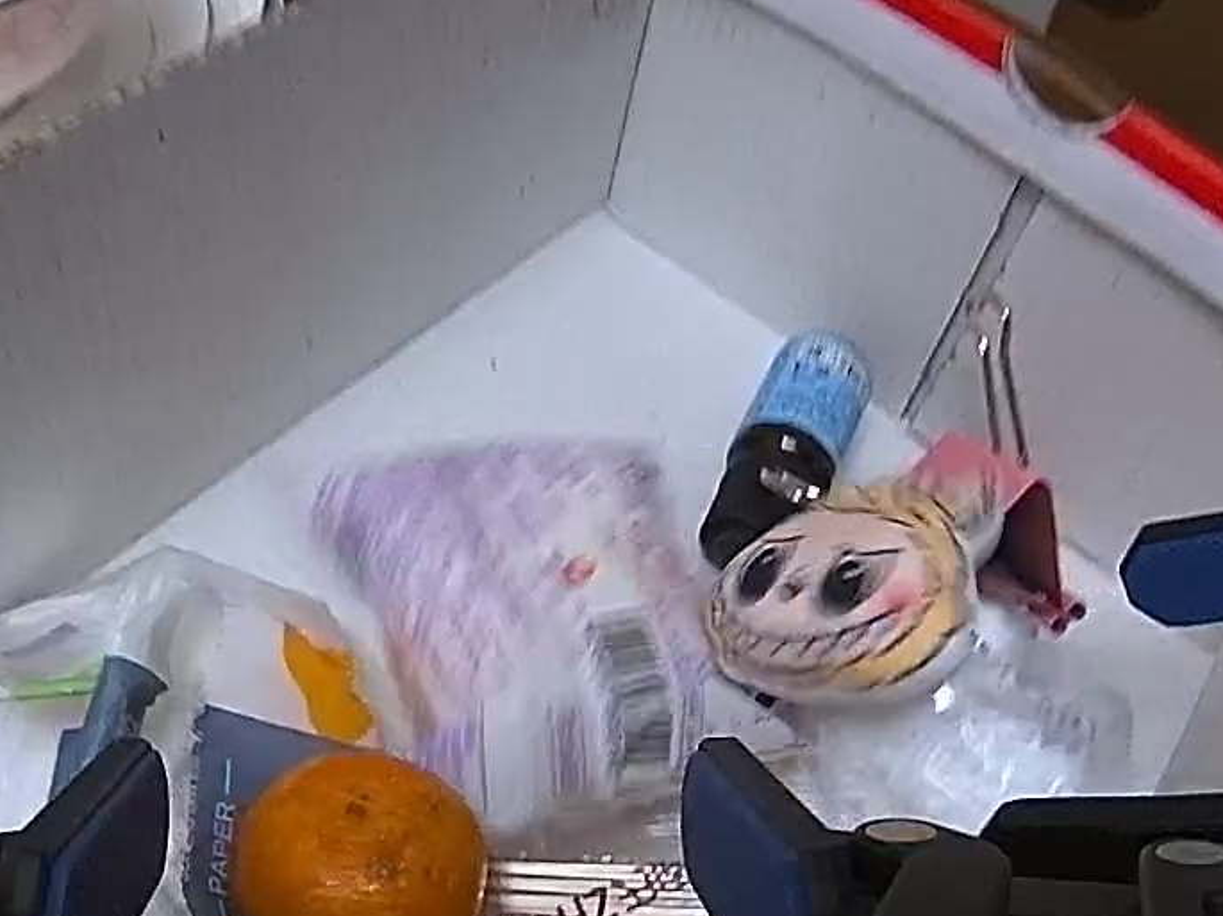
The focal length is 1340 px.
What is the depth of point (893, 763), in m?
0.223
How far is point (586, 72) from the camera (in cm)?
30.5
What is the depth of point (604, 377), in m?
0.320
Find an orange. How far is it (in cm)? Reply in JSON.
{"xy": [363, 866], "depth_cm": 18.4}
